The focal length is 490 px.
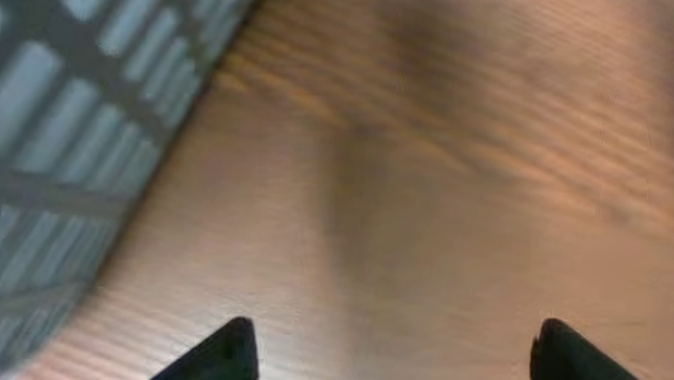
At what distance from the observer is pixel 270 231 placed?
0.272 meters

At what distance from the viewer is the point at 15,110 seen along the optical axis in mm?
120

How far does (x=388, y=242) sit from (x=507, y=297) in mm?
75

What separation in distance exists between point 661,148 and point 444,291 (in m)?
0.170

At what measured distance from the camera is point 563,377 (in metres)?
0.078

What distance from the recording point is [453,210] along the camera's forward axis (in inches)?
10.95

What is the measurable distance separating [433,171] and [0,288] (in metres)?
0.203

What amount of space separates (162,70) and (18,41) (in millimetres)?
100

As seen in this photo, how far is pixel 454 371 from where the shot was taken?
26.5 cm

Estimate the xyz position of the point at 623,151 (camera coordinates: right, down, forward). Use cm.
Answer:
(18.0, -2.4, 28.9)

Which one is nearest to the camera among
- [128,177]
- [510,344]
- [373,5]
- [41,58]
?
[41,58]

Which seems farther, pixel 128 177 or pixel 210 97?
pixel 210 97

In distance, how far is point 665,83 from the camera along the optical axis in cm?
29.8

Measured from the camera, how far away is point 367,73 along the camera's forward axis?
0.289 metres

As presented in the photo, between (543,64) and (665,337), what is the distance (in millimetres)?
181

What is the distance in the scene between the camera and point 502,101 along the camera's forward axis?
11.42 inches

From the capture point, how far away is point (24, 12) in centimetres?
10.6

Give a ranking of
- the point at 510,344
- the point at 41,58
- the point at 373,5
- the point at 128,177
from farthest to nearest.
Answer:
the point at 373,5 > the point at 510,344 > the point at 128,177 > the point at 41,58

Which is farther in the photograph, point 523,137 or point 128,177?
point 523,137

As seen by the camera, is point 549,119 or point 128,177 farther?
point 549,119

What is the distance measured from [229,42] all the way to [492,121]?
16.1 centimetres

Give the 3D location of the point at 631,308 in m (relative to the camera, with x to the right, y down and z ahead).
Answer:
(0.174, 0.070, 0.274)

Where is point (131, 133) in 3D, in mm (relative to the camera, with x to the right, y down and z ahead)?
(-83, -24, 210)
